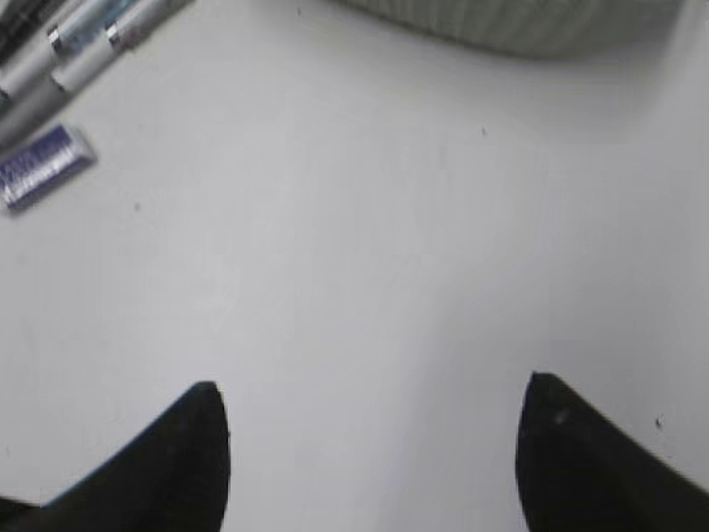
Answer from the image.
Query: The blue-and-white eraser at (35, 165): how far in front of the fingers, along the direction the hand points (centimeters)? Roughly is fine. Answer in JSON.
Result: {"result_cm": 19}
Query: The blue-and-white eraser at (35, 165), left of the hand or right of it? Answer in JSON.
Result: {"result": "left"}
